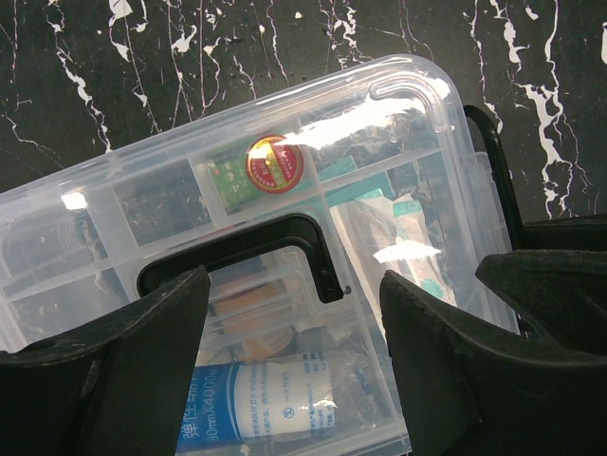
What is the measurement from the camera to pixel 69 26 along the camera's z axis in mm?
249

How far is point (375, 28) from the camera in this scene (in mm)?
258

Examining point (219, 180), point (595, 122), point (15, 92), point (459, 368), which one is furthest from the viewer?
point (595, 122)

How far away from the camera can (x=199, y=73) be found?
0.849 ft

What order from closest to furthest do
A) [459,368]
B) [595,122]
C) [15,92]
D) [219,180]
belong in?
[459,368] → [219,180] → [15,92] → [595,122]

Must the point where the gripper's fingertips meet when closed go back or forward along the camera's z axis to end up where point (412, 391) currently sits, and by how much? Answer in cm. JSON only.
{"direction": "back", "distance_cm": 4.4}

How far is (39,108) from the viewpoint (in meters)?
0.258

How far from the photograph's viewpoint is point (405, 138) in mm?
149

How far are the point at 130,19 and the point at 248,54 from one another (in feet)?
0.271

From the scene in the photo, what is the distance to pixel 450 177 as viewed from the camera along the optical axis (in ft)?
0.498

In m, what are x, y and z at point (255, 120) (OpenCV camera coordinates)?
(-0.016, -0.043, 0.145)

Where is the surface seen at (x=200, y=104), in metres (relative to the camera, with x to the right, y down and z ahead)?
(-0.068, -0.090, 0.262)

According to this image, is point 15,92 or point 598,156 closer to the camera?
point 15,92

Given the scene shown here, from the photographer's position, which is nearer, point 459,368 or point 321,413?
point 459,368

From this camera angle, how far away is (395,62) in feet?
0.464

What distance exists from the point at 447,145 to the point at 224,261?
10.1 cm

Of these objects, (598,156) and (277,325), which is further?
(598,156)

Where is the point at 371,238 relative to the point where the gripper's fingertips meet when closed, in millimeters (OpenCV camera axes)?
(33, -15, 5)

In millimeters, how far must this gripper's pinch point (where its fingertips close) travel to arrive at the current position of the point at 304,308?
15

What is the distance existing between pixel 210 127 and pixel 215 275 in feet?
0.191

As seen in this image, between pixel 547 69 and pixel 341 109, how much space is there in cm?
21.7

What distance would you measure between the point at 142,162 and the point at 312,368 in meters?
0.110

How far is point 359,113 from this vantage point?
0.147m

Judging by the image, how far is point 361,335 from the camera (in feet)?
0.529

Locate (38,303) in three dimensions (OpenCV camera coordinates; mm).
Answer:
(-107, 30, 152)

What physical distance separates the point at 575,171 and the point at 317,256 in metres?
0.253

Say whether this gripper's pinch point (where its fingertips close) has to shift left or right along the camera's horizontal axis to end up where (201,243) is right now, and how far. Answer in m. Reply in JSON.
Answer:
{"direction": "left", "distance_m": 0.036}
